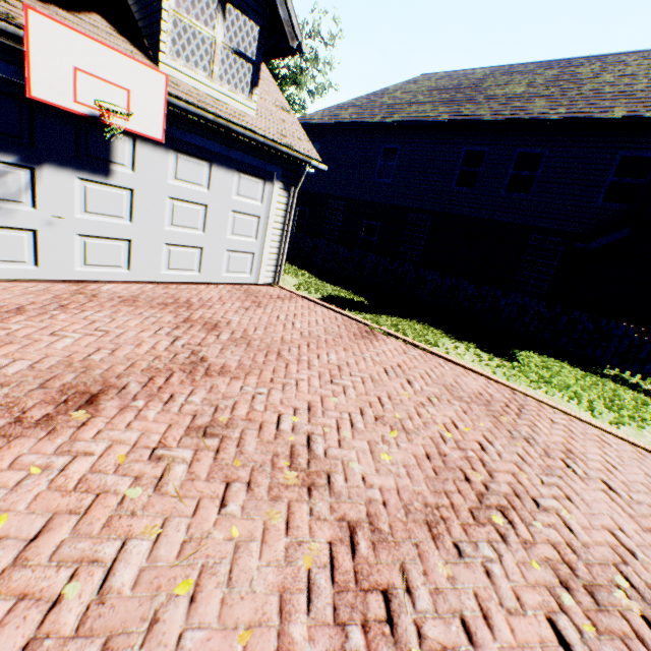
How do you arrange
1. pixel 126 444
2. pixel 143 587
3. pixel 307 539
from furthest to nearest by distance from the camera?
1. pixel 126 444
2. pixel 307 539
3. pixel 143 587

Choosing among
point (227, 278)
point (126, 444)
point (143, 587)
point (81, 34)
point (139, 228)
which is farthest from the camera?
point (227, 278)

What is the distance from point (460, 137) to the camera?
43.6ft

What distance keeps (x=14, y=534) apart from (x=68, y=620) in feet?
2.19

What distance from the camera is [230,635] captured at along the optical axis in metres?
1.70

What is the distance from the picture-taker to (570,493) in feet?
11.6

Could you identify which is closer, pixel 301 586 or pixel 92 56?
pixel 301 586

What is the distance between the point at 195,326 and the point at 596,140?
1361 cm

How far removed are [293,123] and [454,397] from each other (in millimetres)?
8150

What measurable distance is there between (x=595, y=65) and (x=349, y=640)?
2034cm

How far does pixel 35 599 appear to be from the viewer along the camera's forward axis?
5.40 feet

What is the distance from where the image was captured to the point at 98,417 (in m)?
2.93

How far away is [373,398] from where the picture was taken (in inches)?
177

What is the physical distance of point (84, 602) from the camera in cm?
168

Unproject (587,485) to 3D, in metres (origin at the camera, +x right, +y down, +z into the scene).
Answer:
(3.03, 1.86, 3.77)

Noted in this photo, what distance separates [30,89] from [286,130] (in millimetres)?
5238

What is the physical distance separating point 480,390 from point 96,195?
7525 millimetres

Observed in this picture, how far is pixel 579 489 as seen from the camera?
3.66m

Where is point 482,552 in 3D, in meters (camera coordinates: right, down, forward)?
(1.23, 1.78, 2.55)

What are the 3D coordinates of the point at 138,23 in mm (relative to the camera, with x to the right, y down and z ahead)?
(-3550, -5737, 6191)

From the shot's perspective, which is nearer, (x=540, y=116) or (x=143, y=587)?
(x=143, y=587)

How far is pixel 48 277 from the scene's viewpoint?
5586mm

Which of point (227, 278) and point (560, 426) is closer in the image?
point (560, 426)
